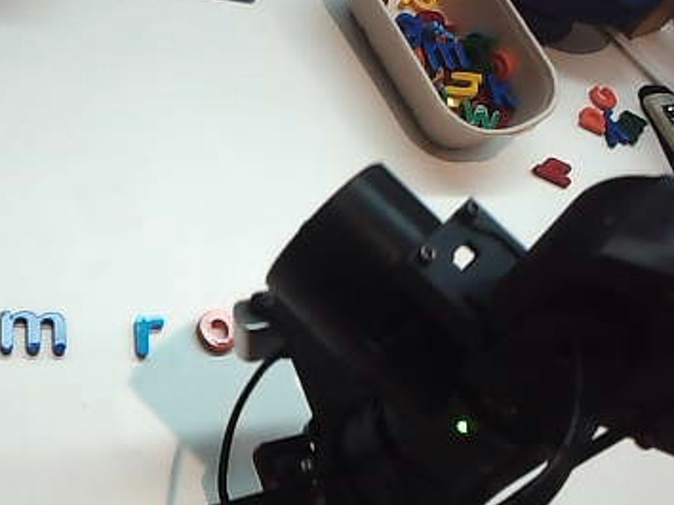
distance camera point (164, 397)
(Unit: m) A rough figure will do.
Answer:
0.46
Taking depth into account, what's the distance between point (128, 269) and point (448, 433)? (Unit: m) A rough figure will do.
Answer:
0.26
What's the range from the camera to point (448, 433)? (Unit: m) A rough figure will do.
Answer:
0.29
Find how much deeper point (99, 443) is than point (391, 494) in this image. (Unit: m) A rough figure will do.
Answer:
0.10
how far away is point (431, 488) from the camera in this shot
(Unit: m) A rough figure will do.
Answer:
0.32
